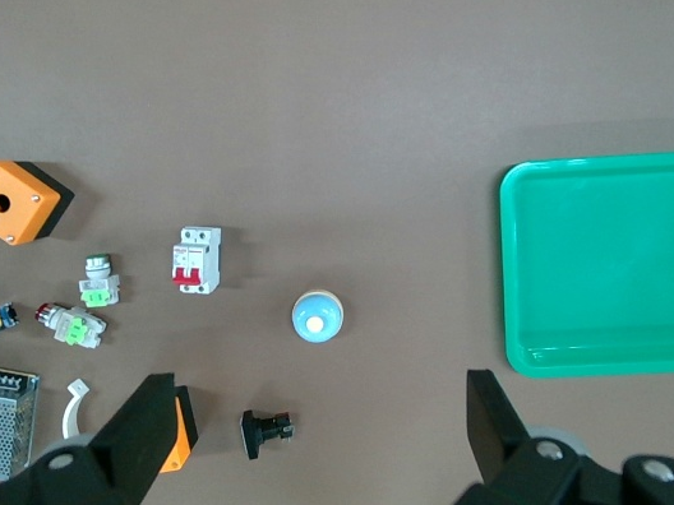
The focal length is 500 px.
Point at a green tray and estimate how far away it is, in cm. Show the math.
Pixel: (629, 253)
Edge pixels: (628, 155), (637, 371)
Size in pixels = √((637 - 628)² + (371 - 155)²) = 216 px
Actual size ≈ 26.3 cm
Distance from the camera = focal length × actual size / size in pixels = 500 × 26.3 / 216 = 60.9 cm
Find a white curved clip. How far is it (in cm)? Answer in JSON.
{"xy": [79, 389], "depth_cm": 64.3}
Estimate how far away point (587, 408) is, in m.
0.63
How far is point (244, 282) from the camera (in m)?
0.63
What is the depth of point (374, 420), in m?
0.64
